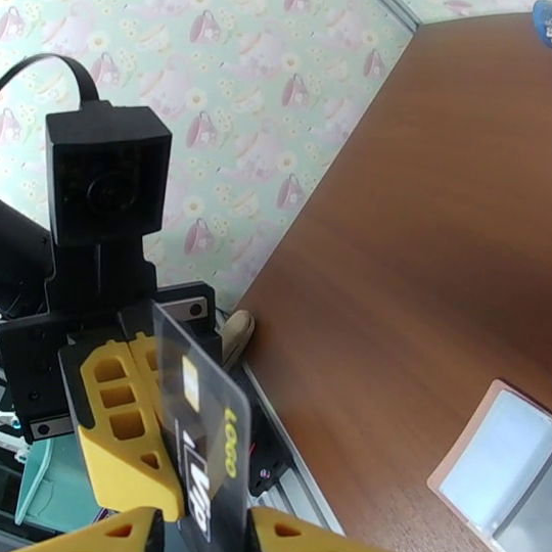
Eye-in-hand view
Pushing the dark credit card seen at column 208, row 425 to the pink card holder seen at column 535, row 490 moves it, in depth from the camera, farther
Sliding the dark rectangle seen at column 537, row 515 over to the dark credit card seen at column 208, row 425 would move it in the image in this vertical direction: up.
To be in the horizontal centre of the wrist-camera image, the dark rectangle seen at column 537, row 515 would need to be nudged to the left.
